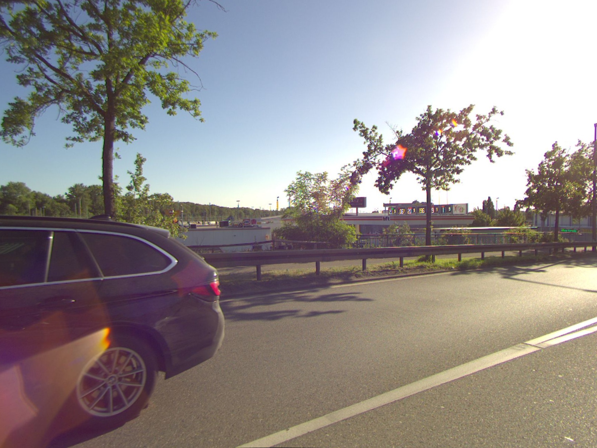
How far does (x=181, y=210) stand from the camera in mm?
37989

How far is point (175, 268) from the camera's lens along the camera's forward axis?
10.3ft

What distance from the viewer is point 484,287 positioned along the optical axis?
31.7 feet

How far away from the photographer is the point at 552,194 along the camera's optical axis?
22247 mm

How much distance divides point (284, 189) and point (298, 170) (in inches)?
52.4

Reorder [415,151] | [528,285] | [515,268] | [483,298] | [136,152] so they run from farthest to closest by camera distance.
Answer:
[415,151] > [515,268] > [136,152] > [528,285] > [483,298]

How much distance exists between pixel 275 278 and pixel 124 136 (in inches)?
220

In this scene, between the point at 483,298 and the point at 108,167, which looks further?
the point at 483,298

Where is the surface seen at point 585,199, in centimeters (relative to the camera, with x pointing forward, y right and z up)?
(3061, 2287, 183)

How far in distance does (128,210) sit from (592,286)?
13625 millimetres

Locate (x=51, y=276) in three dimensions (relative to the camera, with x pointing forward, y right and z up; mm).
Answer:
(3334, -2321, -469)

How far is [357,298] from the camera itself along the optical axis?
756cm

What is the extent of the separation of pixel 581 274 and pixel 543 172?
13.5 m

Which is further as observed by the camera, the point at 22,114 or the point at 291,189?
the point at 291,189

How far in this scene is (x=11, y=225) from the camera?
2.67 metres

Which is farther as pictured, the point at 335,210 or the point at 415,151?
the point at 335,210

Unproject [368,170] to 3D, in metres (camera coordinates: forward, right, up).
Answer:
(15.03, 2.80, 2.09)

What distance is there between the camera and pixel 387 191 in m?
14.3

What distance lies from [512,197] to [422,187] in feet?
33.7

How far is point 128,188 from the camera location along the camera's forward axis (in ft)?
37.8

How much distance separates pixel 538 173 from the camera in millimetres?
22811

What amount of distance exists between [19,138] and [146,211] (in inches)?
214

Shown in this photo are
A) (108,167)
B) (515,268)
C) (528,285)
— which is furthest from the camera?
(515,268)
